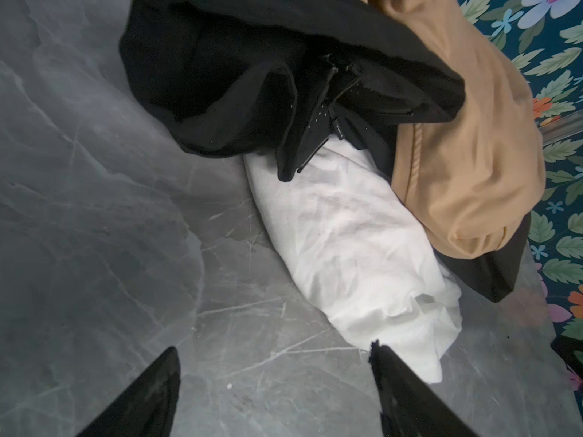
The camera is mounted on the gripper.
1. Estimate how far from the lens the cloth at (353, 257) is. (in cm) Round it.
19 centimeters
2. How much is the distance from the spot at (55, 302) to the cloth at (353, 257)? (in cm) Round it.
18 centimeters
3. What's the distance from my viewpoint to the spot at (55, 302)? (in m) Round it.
0.12 meters
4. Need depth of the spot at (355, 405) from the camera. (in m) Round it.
0.21 meters
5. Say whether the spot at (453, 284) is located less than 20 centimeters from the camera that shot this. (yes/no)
no
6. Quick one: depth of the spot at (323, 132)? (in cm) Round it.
19 centimeters
